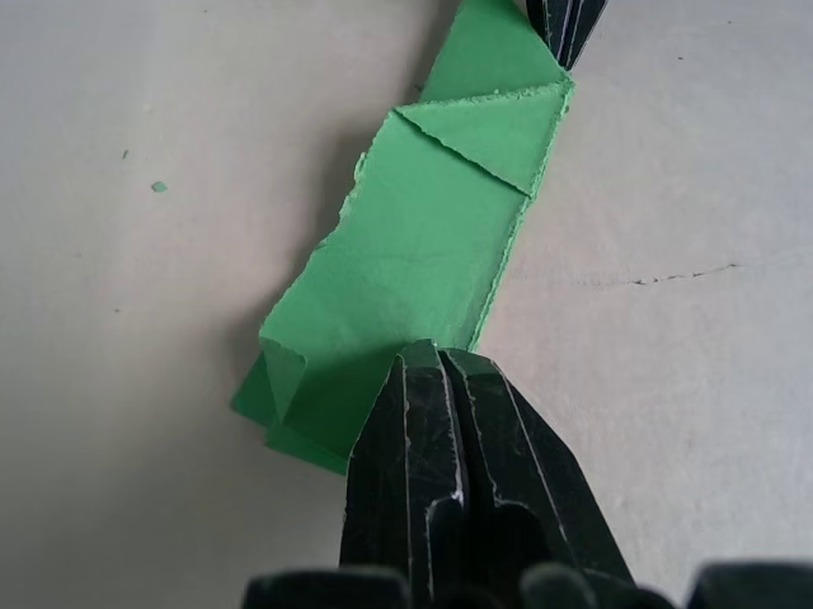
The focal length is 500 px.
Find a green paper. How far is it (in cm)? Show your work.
Position in the image: (410, 265)
Edge pixels: (347, 198), (497, 286)
Apparent span = √((497 − 347)² + (286 − 198)²) = 174 px
Real span ≈ 4.1 cm
Depth = focal length × real span ÷ apparent span = 500 × 4.1 ÷ 174 = 11.8 cm
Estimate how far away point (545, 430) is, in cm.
7.1
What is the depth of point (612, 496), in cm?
10.3
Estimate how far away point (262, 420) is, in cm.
10.0
